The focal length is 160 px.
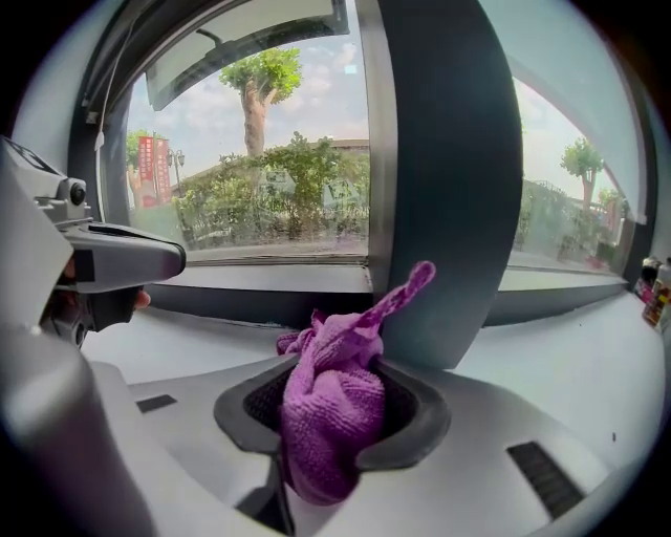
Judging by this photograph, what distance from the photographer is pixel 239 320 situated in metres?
0.167

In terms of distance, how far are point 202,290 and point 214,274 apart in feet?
0.117

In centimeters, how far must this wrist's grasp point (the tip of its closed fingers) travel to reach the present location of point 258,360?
7.5

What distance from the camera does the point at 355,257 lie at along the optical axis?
0.661 ft

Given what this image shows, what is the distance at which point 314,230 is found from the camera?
8.18 inches

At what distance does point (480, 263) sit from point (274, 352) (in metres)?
0.171

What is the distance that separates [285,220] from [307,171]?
72 mm

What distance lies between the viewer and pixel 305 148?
166 millimetres

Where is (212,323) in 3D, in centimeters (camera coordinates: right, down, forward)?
(-15.6, 6.3, 16.8)

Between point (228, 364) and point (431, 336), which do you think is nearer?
point (431, 336)

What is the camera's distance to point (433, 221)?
6.2cm

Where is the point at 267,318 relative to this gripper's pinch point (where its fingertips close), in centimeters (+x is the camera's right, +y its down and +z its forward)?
(-6.4, -0.6, 5.2)

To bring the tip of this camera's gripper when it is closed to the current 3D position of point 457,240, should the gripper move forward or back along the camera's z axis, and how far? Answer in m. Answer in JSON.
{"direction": "back", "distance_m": 0.043}

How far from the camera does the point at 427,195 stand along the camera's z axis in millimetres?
58

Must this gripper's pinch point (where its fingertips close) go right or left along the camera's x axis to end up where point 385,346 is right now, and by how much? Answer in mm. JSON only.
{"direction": "right", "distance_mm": 41}

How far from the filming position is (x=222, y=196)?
0.202m

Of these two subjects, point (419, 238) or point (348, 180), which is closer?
point (419, 238)

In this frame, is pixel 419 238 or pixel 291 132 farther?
pixel 291 132

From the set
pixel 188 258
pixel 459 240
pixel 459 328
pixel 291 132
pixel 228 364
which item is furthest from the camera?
pixel 188 258

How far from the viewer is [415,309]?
0.082m

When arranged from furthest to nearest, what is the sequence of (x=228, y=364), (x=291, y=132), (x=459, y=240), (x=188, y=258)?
(x=188, y=258) > (x=291, y=132) > (x=228, y=364) > (x=459, y=240)

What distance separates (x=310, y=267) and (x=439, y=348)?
15.0 cm

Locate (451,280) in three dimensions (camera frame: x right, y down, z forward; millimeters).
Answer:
(61, 3, 72)

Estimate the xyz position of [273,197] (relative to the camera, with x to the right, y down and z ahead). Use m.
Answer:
(-0.084, -0.106, 0.197)

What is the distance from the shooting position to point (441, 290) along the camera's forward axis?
75 mm

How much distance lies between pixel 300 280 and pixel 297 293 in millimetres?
20

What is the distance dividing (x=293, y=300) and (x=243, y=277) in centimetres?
7.7
